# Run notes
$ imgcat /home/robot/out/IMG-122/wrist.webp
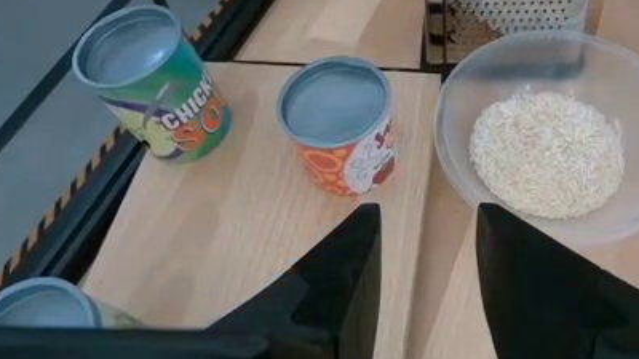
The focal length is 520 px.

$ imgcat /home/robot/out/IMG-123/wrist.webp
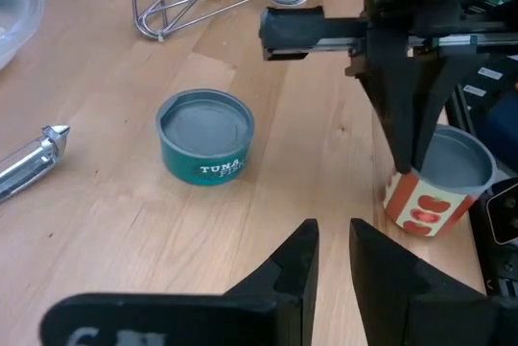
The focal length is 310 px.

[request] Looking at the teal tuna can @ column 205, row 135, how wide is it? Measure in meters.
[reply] 0.059
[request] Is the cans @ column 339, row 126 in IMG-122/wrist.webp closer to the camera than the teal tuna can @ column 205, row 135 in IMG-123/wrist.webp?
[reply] no
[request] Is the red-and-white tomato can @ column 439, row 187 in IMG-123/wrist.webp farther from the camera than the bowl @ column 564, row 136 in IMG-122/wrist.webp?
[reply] no
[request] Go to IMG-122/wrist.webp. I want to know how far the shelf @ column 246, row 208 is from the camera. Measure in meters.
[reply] 0.325
